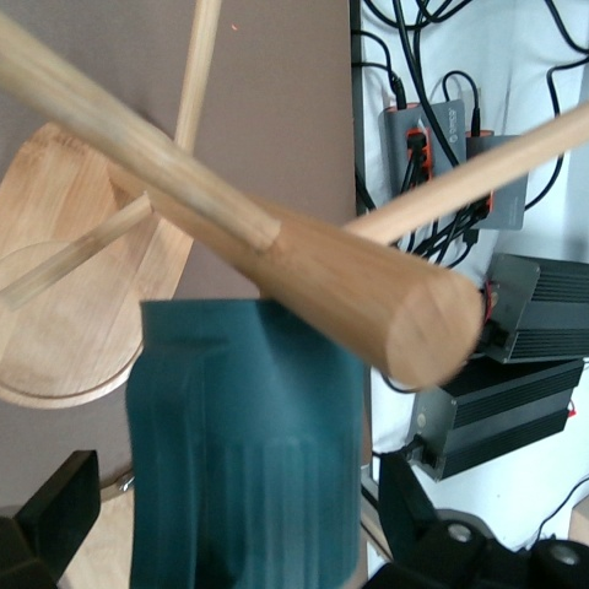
Relative to the gripper, how far over to the left or right is the cup at (241, 442)? [millimeters] A rough figure will do. Use a full sentence.
Answer: Measured left/right from the fingertips, the cup at (241, 442) sits 3 mm to the right.
What's the z-distance of the cup at (241, 442) from the camera? [millimeters] A rough figure will do. Use a full sentence.
Answer: The depth at the cup at (241, 442) is 124 mm.
